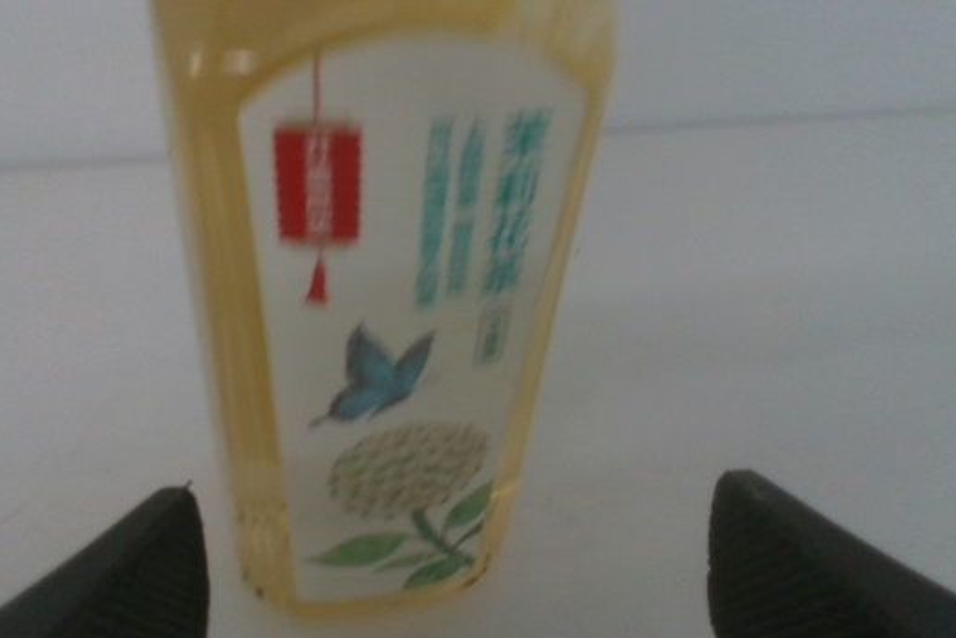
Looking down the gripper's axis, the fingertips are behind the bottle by 0.018 metres.
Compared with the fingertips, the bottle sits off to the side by 0.010 metres left.
